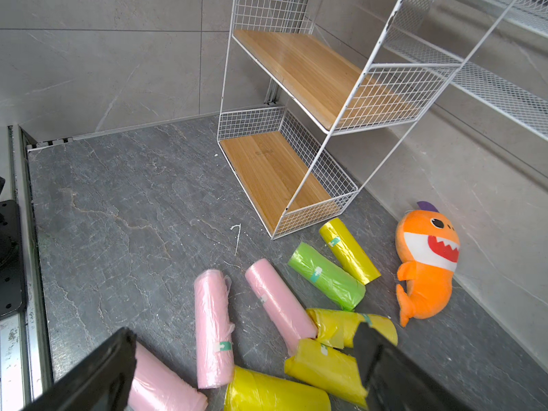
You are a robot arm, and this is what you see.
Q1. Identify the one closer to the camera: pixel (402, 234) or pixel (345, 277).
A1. Pixel (345, 277)

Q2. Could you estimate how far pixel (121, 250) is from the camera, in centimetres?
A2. 37.2 cm

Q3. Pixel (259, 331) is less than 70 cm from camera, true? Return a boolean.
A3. True

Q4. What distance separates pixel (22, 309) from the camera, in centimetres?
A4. 28.6 cm

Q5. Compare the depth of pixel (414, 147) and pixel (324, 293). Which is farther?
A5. Pixel (414, 147)

